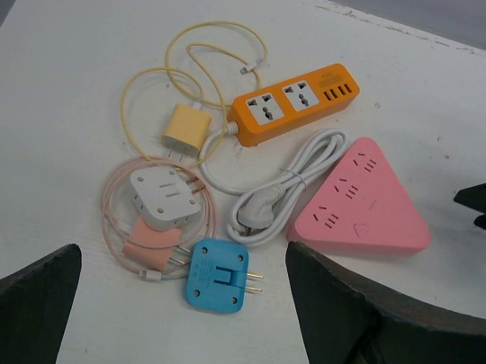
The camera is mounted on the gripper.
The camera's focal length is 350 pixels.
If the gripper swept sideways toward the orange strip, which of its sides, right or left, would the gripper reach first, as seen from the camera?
left
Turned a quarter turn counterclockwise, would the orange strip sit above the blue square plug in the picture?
yes
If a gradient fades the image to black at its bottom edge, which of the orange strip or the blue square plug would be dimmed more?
the blue square plug
